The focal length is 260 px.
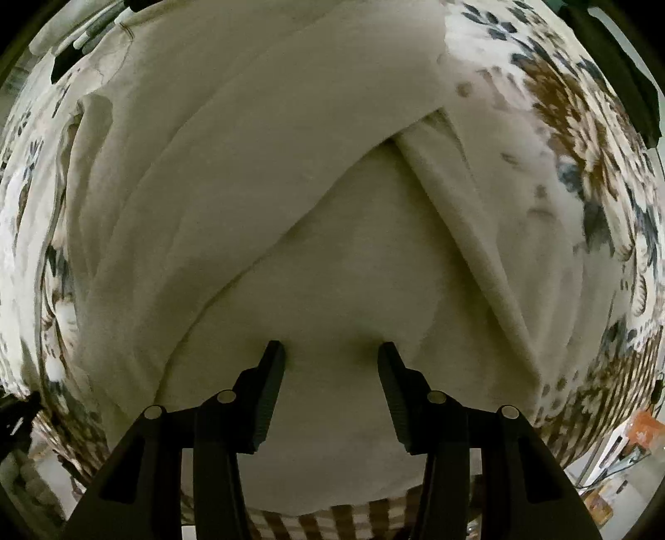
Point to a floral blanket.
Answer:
(582, 175)

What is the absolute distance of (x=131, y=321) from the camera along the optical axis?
105 millimetres

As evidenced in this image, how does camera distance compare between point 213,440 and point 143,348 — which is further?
point 143,348

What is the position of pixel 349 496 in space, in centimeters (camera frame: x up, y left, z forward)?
(-13.8, -1.3, 12.0)

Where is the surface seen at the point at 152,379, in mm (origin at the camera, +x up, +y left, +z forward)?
(-55, 99, 109)

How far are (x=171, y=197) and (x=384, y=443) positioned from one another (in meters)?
0.172

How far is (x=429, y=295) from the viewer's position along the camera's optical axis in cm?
11.7

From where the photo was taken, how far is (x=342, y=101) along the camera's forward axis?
101 mm

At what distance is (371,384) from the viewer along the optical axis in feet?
0.388

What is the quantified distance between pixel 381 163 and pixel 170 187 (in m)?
0.107

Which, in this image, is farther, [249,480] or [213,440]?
[249,480]

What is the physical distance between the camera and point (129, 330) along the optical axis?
4.13 inches

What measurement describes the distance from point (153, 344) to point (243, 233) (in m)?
0.077

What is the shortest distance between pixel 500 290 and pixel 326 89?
132 mm

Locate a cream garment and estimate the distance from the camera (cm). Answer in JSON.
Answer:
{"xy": [291, 200], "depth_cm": 10.7}

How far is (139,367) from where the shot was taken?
0.107 metres

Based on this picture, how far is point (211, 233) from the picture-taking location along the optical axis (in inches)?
4.08

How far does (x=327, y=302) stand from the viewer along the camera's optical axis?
0.114 metres
